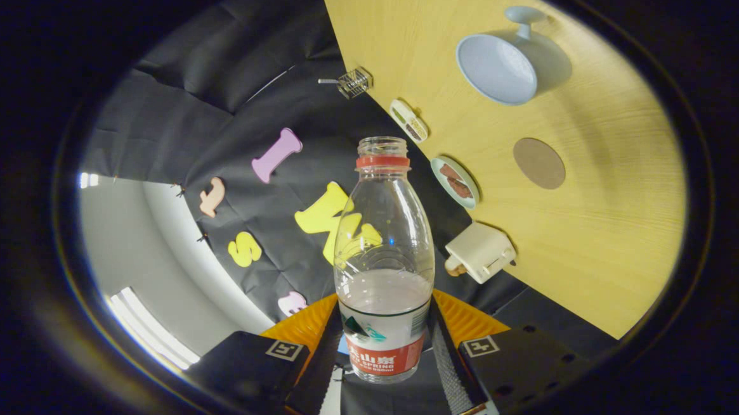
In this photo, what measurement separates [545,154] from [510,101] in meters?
0.171

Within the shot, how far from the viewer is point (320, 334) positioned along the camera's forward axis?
3.29 inches

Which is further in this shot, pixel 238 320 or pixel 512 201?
pixel 238 320

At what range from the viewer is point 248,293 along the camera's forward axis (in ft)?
2.955

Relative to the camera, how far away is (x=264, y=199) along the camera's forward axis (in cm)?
87.0

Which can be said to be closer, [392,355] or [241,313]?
[392,355]

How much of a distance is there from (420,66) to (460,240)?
652 mm

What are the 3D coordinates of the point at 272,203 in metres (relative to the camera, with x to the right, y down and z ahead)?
(-0.447, -0.023, 0.866)

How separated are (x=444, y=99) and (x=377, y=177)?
1.116ft

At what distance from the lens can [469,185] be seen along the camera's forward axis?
1.598 feet

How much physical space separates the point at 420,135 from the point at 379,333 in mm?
545

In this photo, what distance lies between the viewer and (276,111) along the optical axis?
2.774 feet

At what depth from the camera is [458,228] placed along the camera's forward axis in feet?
2.589

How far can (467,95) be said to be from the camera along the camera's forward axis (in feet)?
0.849

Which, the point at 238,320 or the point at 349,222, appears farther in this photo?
the point at 238,320

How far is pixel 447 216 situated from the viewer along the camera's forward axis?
793mm

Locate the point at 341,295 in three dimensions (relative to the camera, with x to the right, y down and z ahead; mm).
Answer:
(-17, 59, 109)

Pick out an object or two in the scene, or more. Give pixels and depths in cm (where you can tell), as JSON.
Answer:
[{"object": "counter", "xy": [605, 241]}, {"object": "coaster", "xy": [538, 163], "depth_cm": 22.8}, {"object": "bottle", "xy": [384, 255], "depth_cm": 10.2}]
